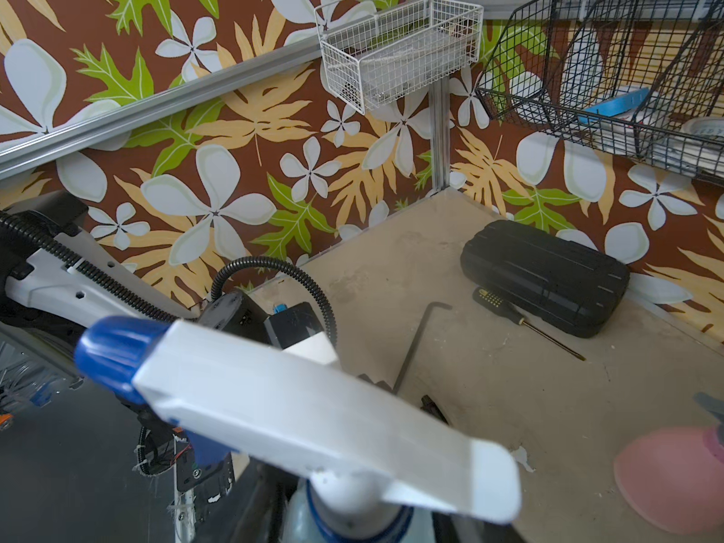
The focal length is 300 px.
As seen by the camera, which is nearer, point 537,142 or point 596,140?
point 596,140

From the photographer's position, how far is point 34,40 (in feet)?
1.356

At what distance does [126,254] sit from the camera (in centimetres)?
61.7

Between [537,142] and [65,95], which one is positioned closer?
[65,95]

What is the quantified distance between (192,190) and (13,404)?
1.958 feet

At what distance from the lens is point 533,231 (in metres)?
0.596

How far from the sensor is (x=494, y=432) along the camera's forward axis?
44.3cm

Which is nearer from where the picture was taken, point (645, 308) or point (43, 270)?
point (43, 270)

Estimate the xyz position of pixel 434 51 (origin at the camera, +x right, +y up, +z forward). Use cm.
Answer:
(12.8, 36.4, 54.5)

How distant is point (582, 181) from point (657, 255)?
16.3 centimetres

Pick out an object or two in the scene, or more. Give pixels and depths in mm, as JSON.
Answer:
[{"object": "pink bottle", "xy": [682, 479], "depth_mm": 300}]

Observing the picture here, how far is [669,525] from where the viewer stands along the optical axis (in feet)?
1.105

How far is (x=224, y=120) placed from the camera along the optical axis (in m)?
0.579

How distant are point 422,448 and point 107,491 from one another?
2.244 feet

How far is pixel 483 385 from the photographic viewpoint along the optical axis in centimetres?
49.0

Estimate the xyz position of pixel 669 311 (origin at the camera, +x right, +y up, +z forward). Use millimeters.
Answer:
(519, -64, 531)

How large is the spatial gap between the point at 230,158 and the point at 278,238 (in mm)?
215

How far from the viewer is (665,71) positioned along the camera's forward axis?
390 millimetres
